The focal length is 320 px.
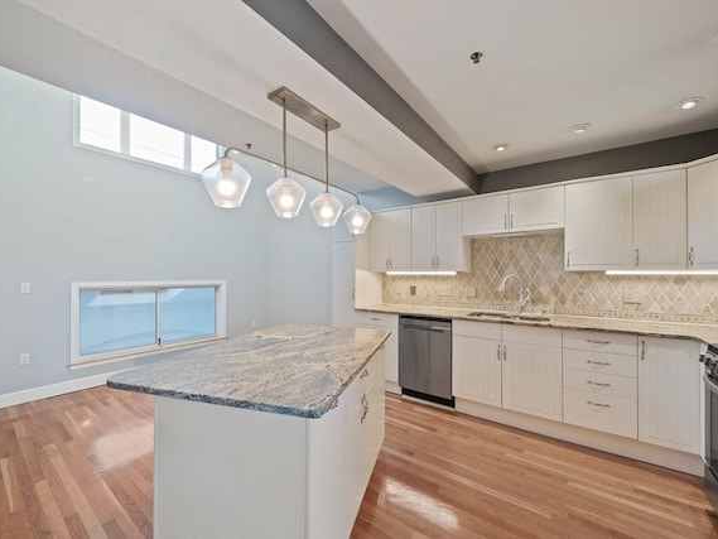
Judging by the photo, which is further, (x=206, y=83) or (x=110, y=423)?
(x=110, y=423)

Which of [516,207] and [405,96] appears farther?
[516,207]

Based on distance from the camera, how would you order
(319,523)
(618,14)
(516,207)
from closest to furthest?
(319,523), (618,14), (516,207)

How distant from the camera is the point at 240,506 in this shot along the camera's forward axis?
1236 millimetres

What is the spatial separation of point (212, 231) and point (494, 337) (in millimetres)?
4489

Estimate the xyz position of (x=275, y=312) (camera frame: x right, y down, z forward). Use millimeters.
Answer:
(-1604, 823, 6033)

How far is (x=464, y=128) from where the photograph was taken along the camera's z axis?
265 cm

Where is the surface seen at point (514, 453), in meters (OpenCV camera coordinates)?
(1.23, 1.47, 2.53)

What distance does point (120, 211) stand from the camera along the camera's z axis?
4136 millimetres

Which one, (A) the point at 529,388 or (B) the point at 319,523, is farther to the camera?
(A) the point at 529,388

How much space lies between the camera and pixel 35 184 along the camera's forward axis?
3.48 metres

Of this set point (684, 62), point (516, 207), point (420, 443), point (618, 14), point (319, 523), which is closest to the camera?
point (319, 523)

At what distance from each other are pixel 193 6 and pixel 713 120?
3.59 metres

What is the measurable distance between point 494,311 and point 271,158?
294 centimetres

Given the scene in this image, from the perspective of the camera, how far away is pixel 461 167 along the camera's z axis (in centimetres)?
333

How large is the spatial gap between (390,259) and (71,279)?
388 cm

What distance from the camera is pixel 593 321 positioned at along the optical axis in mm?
2866

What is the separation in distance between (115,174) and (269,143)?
278 centimetres

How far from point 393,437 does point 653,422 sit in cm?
195

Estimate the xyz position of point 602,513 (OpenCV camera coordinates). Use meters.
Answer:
(1.45, 1.45, 1.90)

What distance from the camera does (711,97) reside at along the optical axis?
217cm

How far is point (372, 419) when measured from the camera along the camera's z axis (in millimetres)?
2106

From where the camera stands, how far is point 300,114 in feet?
6.41
